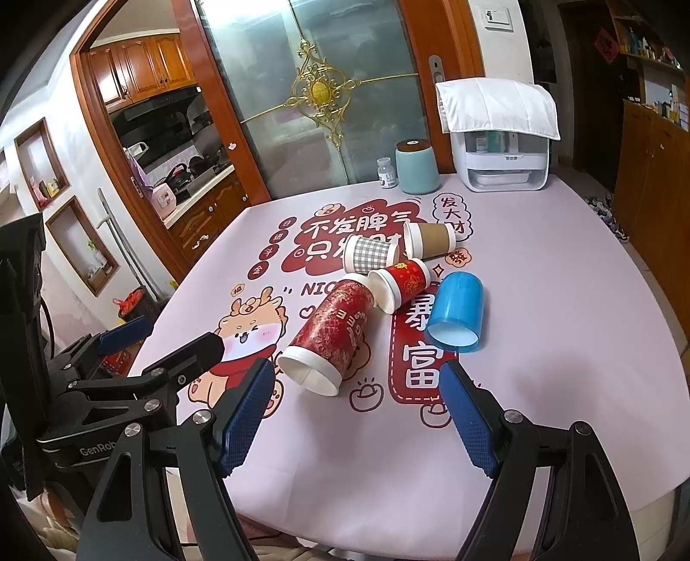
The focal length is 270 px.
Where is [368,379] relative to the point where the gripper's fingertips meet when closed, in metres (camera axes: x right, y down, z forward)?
(0.015, 0.076, 0.220)

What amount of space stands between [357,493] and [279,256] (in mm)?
535

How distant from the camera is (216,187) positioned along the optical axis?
1679mm

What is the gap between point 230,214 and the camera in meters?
1.838

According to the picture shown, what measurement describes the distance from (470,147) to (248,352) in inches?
26.27

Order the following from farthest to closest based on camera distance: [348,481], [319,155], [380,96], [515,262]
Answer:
[319,155] > [380,96] > [515,262] > [348,481]

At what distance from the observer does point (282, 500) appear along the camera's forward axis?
25.0 cm

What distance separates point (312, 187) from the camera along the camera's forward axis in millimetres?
919

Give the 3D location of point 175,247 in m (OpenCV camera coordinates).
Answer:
(-1.080, -0.294, 1.289)

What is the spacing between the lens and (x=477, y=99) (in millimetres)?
433

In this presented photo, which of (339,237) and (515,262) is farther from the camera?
(339,237)

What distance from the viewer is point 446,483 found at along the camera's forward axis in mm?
229

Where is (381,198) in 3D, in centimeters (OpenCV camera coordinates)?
(7.0, -27.3, 70.6)

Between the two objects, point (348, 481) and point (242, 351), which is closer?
point (348, 481)

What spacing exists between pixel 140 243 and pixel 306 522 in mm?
1704

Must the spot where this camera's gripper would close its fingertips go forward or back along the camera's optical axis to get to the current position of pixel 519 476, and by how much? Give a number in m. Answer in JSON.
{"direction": "back", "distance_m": 0.080}

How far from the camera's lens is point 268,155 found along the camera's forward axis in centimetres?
83.0

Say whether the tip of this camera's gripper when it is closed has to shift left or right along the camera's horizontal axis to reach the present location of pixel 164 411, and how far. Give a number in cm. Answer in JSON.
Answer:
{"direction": "left", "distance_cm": 7.7}

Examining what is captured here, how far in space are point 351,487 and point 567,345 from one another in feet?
1.146

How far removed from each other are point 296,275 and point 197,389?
309mm

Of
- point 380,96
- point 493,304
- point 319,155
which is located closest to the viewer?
point 493,304

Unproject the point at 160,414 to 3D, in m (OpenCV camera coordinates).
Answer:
(-0.076, 0.046, 0.074)

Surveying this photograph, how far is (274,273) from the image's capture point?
579 mm

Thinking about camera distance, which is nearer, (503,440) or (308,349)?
(503,440)

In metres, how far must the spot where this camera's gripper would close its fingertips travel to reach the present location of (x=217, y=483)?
0.089

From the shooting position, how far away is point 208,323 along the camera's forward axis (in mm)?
519

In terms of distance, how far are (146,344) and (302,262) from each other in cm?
48.6
